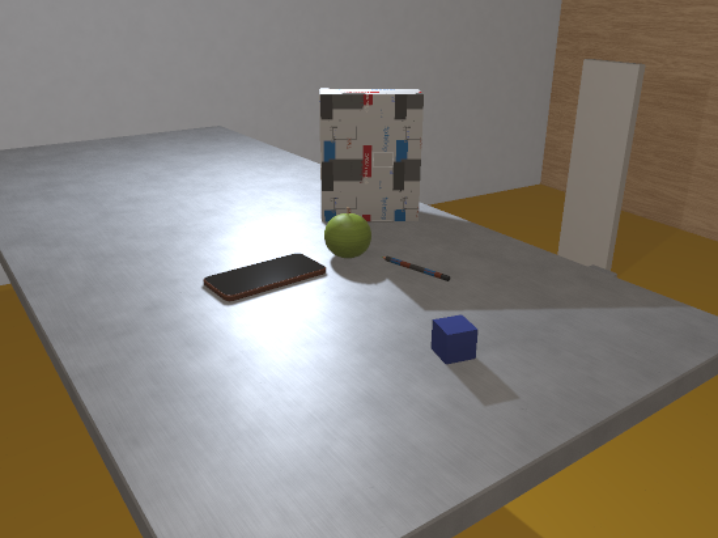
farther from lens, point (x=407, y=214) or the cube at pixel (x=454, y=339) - Point (x=407, y=214).
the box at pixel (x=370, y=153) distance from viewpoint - 102.4cm.
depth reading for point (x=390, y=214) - 106.6cm.
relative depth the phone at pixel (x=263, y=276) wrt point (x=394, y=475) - 33.1cm.
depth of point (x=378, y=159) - 102.8cm.
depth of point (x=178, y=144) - 159.3cm.
